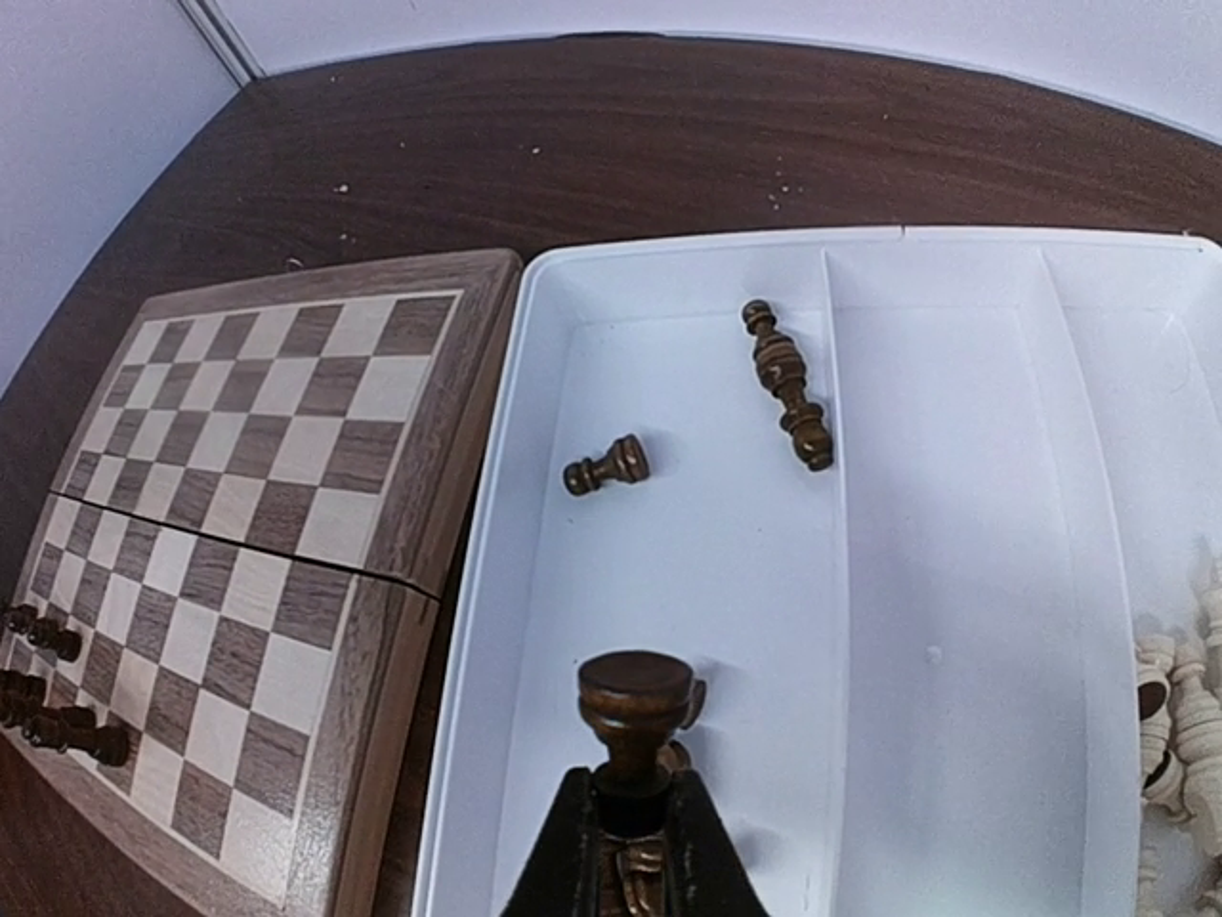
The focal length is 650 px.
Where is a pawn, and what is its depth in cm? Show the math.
Pixel: (625, 463)
Opposite edges: (568, 490), (645, 452)
Apparent size = √((645 − 568)² + (490 − 452)²) = 86 px
Real size ≈ 2.9 cm
Distance = focal length × real size ÷ apparent size = 650 × 2.9 ÷ 86 = 21.9 cm
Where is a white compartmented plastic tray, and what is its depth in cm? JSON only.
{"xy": [902, 619], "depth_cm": 17.7}
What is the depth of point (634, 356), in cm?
24.3
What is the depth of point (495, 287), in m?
0.25
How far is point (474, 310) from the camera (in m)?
0.25
